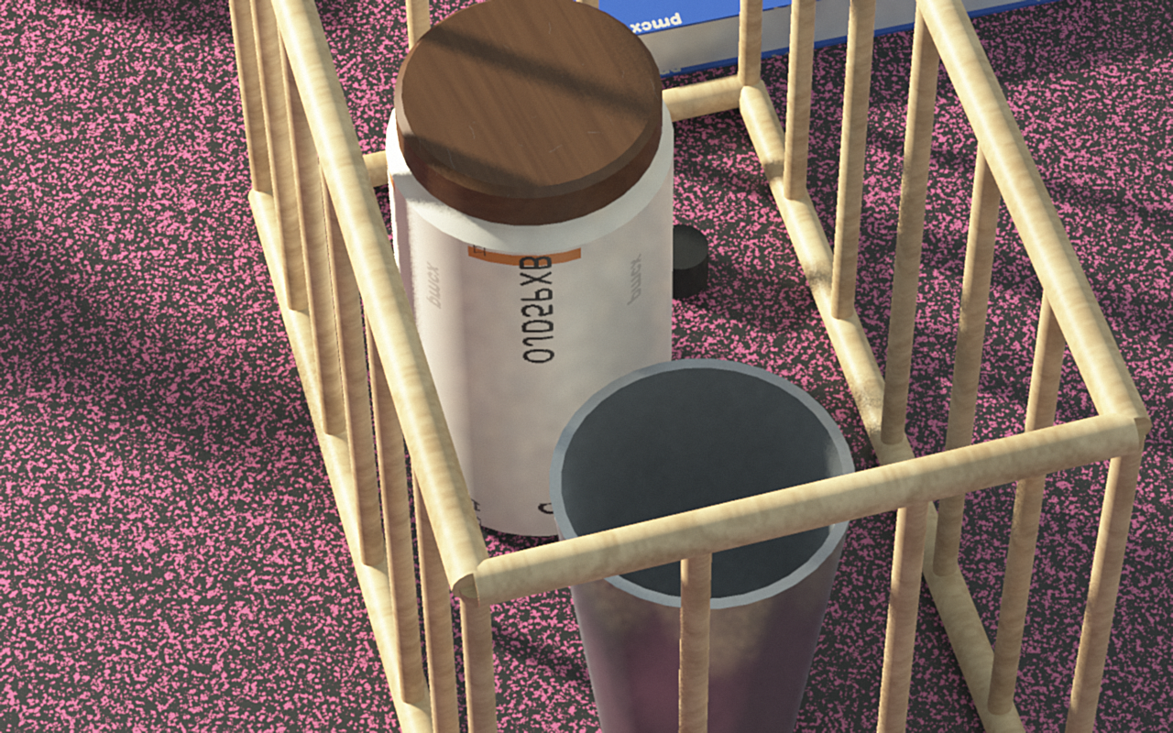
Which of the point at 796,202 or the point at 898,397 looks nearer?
the point at 898,397

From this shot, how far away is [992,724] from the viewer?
1.030 metres

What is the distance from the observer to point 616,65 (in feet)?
3.225

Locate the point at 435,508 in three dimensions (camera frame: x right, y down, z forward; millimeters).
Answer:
(-33, 31, 841)

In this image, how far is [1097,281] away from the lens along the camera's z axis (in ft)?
3.718

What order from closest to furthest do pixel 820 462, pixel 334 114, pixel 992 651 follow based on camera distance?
1. pixel 334 114
2. pixel 820 462
3. pixel 992 651

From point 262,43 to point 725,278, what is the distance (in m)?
0.180

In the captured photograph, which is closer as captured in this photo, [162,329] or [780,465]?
[780,465]

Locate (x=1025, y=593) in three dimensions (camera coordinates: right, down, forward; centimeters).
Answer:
(11.3, 5.8, 98.5)

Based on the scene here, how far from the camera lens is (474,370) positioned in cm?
101.8

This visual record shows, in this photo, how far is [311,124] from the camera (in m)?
0.911

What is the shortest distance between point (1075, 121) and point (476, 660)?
0.390 meters

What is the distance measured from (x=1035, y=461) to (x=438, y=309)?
0.213 meters

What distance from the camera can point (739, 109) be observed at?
116.6 centimetres

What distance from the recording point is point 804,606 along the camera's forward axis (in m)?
0.957

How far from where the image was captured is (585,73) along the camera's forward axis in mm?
981

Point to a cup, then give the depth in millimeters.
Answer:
(683, 465), 1007 millimeters

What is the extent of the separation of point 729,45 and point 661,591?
0.213 m
